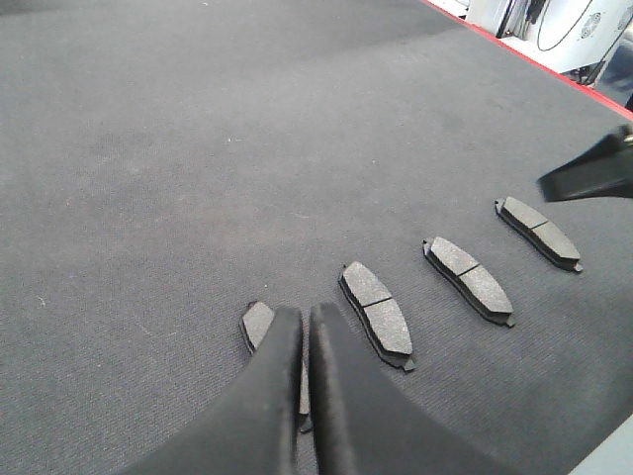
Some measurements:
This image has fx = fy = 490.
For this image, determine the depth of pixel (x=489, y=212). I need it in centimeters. About 55.7 centimeters.
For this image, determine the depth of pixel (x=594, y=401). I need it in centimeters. About 40.3 centimeters.
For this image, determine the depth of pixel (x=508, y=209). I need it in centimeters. About 54.4 centimeters.
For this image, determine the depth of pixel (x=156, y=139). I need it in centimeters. About 57.1 centimeters.
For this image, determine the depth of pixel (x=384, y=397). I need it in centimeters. About 7.7 centimeters.
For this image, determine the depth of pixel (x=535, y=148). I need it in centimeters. About 66.6 centimeters.
